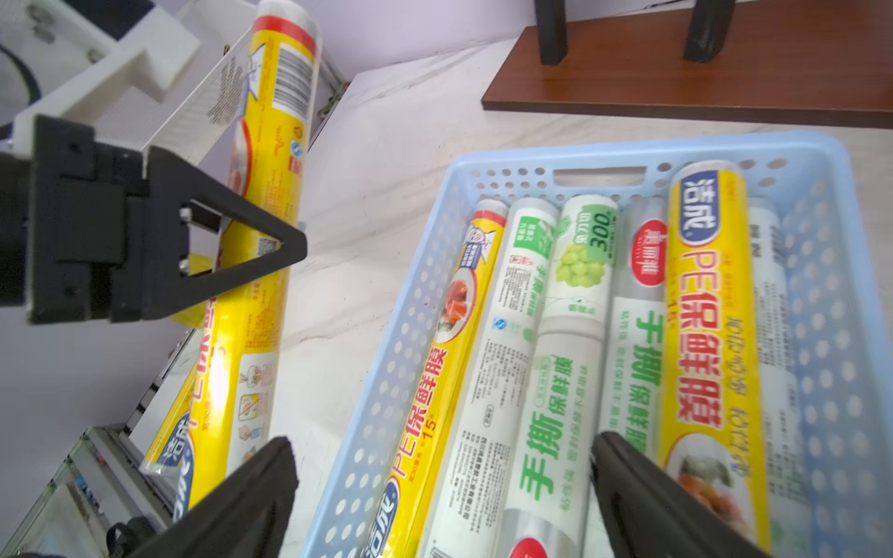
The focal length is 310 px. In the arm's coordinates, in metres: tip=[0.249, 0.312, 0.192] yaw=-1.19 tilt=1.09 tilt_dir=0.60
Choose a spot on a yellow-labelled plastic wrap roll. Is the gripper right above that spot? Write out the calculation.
Yellow-labelled plastic wrap roll: pixel (711, 454)
Where the gripper would land: (523, 474)
Error right in the image: about 0.091 m
Error up in the image: about 0.004 m
Image right, in the arm's axes = (cos(yaw), sin(yaw)) = (cos(-1.19), sin(-1.19)) = (0.372, -0.928)
Image up, in the arm's axes = (-sin(yaw), cos(yaw)) = (0.928, 0.372)
Move = error right * image right + error up * image up = 0.091 * (0.372, -0.928) + 0.004 * (0.928, 0.372) = (0.038, -0.083) m
Goal = tip + move = (0.249, 0.312) + (0.038, -0.083) = (0.287, 0.229) m
Distance to move = sqrt(0.038^2 + (-0.083)^2) = 0.091 m
Lined up (within 0.02 m)? 0.091 >= 0.02, so no
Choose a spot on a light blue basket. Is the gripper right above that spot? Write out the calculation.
Light blue basket: pixel (795, 165)
Where the gripper would land: (523, 474)
Error right in the image: about 0.194 m
Error up in the image: about 0.152 m
Image right, in the arm's axes = (cos(yaw), sin(yaw)) = (cos(-1.19), sin(-1.19)) = (0.372, -0.928)
Image up, in the arm's axes = (-sin(yaw), cos(yaw)) = (0.928, 0.372)
Move = error right * image right + error up * image up = 0.194 * (0.372, -0.928) + 0.152 * (0.928, 0.372) = (0.213, -0.123) m
Goal = tip + move = (0.249, 0.312) + (0.213, -0.123) = (0.462, 0.189) m
Distance to move = sqrt(0.213^2 + (-0.123)^2) = 0.246 m
Lined up (within 0.02 m)? 0.246 >= 0.02, so no
